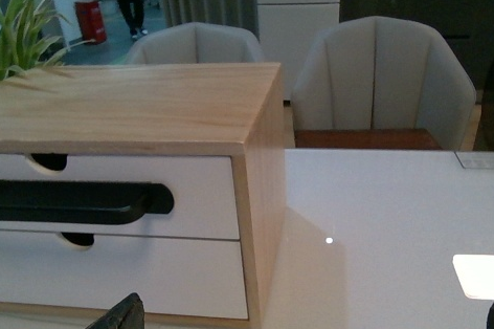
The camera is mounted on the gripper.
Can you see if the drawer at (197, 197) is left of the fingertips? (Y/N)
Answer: Y
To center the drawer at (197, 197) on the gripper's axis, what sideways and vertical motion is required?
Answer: 7.9 centimetres left / 9.1 centimetres down
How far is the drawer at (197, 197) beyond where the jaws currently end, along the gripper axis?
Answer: 23.6 centimetres
